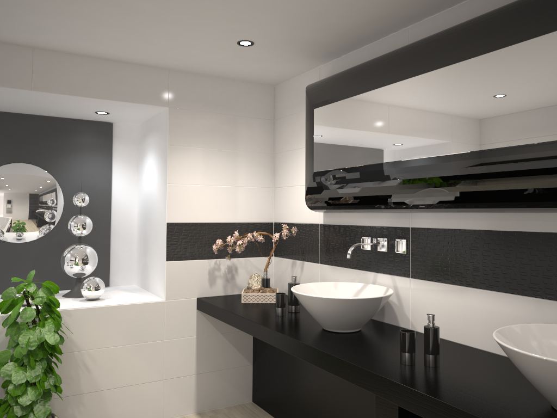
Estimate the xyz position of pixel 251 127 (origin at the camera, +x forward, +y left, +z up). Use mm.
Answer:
(3867, 216, 525)

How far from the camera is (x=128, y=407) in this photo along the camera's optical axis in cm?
331

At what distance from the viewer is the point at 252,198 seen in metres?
3.85

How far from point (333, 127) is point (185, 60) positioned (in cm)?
120

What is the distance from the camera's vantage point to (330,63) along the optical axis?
3.33 metres

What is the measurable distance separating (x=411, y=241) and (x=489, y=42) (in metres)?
1.12

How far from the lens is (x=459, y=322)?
235cm

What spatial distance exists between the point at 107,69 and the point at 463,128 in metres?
2.40

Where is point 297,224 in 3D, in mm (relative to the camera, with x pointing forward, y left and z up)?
(3640, -142, -237)

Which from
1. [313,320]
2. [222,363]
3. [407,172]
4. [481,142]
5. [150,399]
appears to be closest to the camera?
[481,142]

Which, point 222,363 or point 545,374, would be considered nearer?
point 545,374

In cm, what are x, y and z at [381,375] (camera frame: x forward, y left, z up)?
(188, -40, -71)

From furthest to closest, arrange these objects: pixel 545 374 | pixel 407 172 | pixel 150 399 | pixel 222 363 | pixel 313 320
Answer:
pixel 222 363
pixel 150 399
pixel 313 320
pixel 407 172
pixel 545 374

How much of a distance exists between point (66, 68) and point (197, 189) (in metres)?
1.20

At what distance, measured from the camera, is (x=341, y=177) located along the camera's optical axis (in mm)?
2784

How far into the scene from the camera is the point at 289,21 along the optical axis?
8.69ft

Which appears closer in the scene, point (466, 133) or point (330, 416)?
point (466, 133)

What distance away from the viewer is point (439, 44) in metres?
2.21

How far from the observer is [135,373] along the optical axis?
3338 millimetres

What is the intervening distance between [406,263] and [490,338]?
1.97 ft

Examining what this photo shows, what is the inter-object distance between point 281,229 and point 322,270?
62 centimetres

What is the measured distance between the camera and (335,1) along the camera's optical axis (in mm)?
2401

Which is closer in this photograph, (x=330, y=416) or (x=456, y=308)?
(x=456, y=308)
